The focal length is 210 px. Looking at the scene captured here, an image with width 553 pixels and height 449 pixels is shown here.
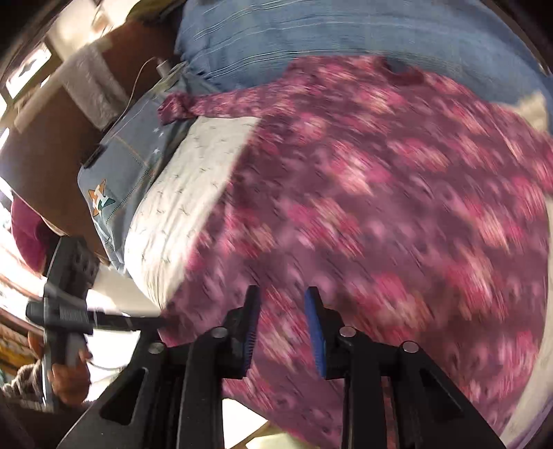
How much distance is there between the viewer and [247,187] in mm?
235

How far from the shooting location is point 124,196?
1.248 feet

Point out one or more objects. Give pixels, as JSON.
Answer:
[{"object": "wooden headboard", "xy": [45, 145]}]

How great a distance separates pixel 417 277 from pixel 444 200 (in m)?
0.084

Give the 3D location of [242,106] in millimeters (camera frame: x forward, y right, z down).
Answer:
(379, -76, -266)

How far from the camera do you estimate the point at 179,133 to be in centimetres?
44.9

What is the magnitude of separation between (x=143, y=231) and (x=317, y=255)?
0.934 feet

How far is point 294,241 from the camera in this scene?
0.186m

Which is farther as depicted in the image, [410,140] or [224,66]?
[224,66]

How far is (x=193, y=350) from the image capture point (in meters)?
0.065

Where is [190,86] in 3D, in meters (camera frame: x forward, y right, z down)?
(0.486, -0.269, -0.451)

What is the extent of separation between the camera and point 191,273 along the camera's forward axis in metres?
0.216

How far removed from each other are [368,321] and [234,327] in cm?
10.4

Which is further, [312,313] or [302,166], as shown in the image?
[302,166]

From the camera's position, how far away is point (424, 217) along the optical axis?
0.156m

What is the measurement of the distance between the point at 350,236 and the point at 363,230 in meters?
0.012

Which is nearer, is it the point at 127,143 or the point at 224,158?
the point at 224,158

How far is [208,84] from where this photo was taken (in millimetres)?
492
